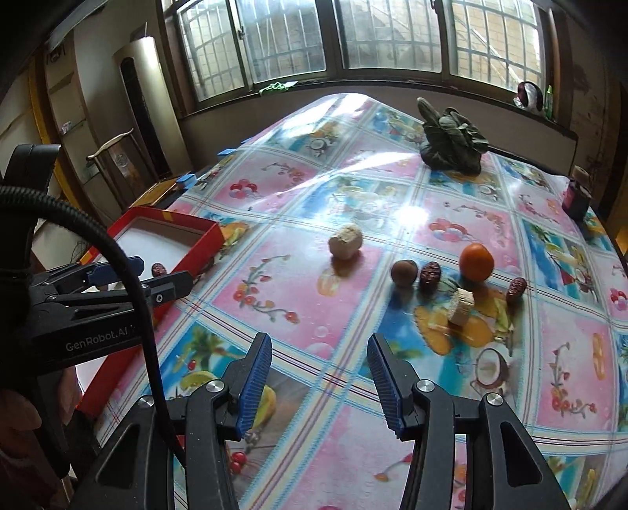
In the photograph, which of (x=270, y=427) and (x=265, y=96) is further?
(x=265, y=96)

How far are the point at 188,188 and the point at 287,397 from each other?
0.418 m

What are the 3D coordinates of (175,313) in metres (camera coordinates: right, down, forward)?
(-0.144, 0.035, 0.215)

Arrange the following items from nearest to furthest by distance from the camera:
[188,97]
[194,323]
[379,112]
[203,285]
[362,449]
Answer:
[362,449] < [194,323] < [203,285] < [379,112] < [188,97]

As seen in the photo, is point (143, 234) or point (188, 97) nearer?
point (143, 234)

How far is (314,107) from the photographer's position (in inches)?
17.92

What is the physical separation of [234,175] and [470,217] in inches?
14.25

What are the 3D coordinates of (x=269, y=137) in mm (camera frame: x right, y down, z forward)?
(-89, -272, 404)

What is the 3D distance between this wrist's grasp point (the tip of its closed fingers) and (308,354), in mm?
48

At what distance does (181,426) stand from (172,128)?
208.4cm

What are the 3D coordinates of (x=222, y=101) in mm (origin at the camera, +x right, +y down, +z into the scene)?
(-726, -1378, 1394)

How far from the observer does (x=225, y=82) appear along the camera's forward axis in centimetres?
136.9

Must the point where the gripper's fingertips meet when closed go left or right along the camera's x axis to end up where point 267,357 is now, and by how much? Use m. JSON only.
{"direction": "left", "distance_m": 0.025}

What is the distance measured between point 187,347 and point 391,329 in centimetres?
17.4

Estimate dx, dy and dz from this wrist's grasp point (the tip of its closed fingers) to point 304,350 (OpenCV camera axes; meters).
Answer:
(-0.010, 0.017, 0.046)

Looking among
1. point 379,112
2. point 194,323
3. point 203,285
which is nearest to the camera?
point 194,323

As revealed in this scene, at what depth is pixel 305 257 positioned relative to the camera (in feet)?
0.792

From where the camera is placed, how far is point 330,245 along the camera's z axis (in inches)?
8.88

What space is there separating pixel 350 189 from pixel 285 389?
10.63 inches

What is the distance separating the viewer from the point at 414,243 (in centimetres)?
23.4

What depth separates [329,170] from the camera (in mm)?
368

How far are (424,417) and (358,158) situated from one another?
16.17 inches

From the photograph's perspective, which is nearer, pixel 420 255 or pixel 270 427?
pixel 270 427

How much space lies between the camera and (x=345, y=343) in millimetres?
175

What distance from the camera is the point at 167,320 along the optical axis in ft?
0.690

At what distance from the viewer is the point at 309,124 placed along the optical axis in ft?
1.360

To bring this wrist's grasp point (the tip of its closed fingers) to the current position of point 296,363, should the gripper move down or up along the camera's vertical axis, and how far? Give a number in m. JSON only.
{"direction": "down", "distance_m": 0.025}
